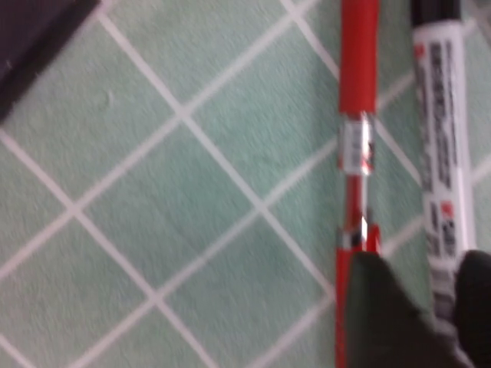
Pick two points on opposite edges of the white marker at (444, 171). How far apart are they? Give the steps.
True size ≈ 1.5 cm
Edge pixels: (423, 173), (471, 170)
Size in pixels = sqrt((471 - 423)^2 + (173 - 170)^2) = 48 px
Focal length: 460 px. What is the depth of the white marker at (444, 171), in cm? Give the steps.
Depth = focal length * true size / size in pixels = 460 * 1.5 / 48 = 14.4 cm
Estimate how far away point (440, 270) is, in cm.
15.4
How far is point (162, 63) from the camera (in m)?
0.149
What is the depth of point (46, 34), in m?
0.143
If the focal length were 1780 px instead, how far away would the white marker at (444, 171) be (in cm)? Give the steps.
Depth = focal length * true size / size in pixels = 1780 * 1.5 / 48 = 55.6 cm
